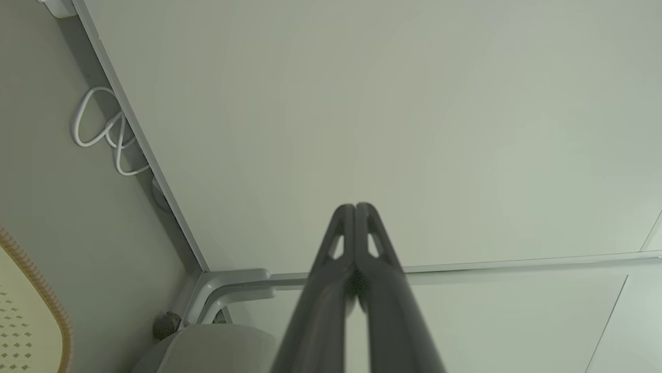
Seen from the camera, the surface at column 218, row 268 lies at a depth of 95.2 cm.
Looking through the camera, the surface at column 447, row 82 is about 62.0 cm away.
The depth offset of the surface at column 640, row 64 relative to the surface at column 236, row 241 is -32.6 cm.
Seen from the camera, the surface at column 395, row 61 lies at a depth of 60.8 cm.
